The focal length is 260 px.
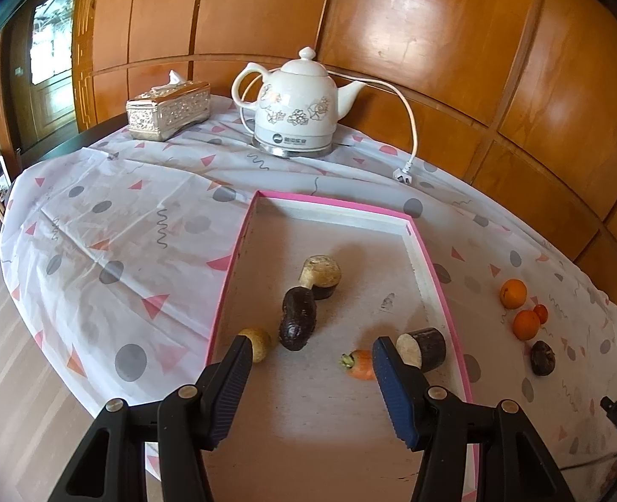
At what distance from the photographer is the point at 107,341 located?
0.519 feet

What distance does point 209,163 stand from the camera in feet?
1.236

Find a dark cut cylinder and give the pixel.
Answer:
(424, 349)

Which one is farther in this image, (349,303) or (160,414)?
(349,303)

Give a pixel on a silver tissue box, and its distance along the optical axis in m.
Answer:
(168,109), 0.410 m

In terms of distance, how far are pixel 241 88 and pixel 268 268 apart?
1.678 ft

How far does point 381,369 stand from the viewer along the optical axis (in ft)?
0.321

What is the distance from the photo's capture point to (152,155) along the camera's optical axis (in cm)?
38.5

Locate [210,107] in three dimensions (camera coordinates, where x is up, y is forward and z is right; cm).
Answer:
(36.7, 55.6, -24.6)

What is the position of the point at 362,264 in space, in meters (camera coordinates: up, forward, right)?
(-0.014, 0.266, 0.056)

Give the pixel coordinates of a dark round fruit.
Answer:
(542,357)

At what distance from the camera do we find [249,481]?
4.40 inches

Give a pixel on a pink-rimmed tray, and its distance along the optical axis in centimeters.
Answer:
(432, 282), 23.3 centimeters

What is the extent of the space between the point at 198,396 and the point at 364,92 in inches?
21.94

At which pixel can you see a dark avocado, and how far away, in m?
(298, 321), 0.164 m

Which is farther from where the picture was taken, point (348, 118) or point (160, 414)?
point (348, 118)

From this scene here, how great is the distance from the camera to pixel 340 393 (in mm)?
167

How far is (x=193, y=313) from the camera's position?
0.639 ft

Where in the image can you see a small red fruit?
(541, 314)

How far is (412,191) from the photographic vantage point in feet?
1.180

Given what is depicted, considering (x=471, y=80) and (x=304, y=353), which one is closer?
(x=304, y=353)

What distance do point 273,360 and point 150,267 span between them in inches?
5.90

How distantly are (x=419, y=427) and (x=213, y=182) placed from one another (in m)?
0.344
